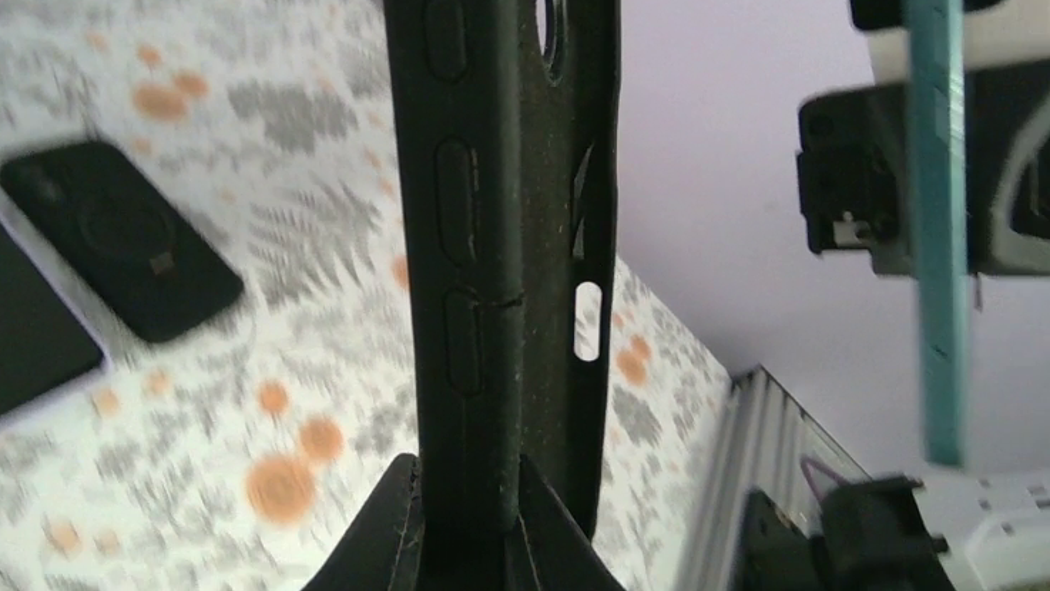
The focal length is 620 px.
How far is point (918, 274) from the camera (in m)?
0.128
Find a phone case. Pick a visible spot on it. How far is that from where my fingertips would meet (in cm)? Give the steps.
Where the fingertips would meet: pixel (466, 487), depth ≈ 9.5 cm
Phone case: pixel (121, 237), depth ≈ 37.3 cm
Ahead = object depth - fingertip depth = 37.3 - 9.5 = 27.8 cm
Right of the fingertips ≈ -20.4 cm
Down from the fingertips ≈ -5.1 cm
Total distance = √(ahead² + right² + down²) = √(27.8² + (-20.4)² + (-5.1)²) = 34.9 cm
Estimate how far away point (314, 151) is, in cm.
53.8
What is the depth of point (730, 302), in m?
0.760
